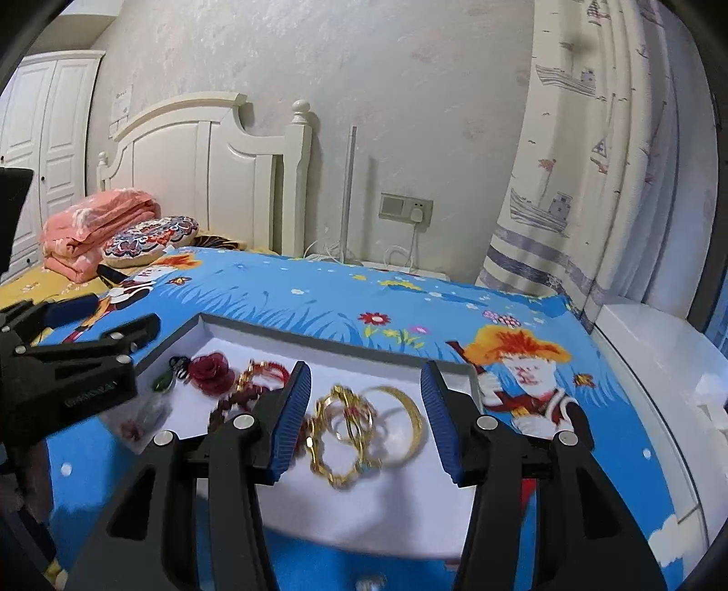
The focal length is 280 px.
Q1. Is the point at 477,398 or the point at 287,124 the nearer one?
A1. point at 477,398

Q2. What's the z-distance of the point at 540,504 from the camera (centimetres)?
A2. 5.1

Q3. Between the point at 590,252 and the point at 583,360, which is further from where the shot was taken?
A3. point at 590,252

Q4. How far is the point at 538,328 from me, looking through this camera (centimetres)?
A4. 37.9

Q5. Give the depth of the point at 431,215 relative to the camera. In centimetres, please.
A5. 89.3

Q6. Distance, the point at 590,252 to the point at 431,215 (centimetres)?
A6. 58.9

